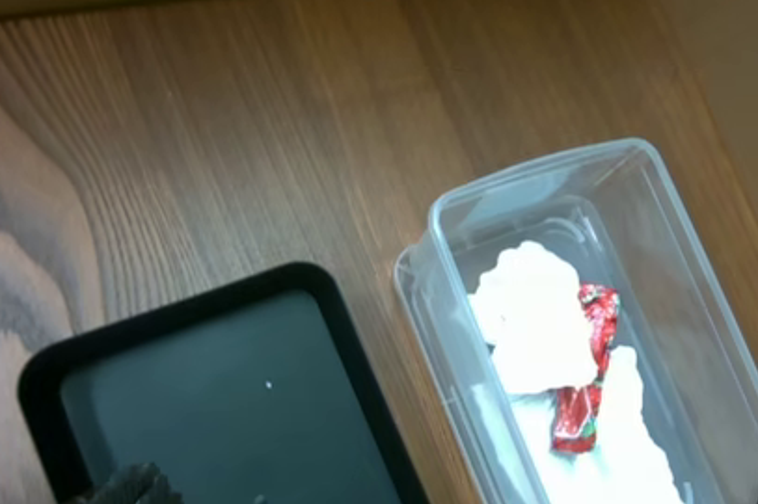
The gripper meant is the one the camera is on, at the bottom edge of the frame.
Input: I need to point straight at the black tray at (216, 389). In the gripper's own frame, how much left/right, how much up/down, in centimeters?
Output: 16.5 to the left, then 16.5 down
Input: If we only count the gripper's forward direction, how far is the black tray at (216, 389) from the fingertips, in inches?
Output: 9.9
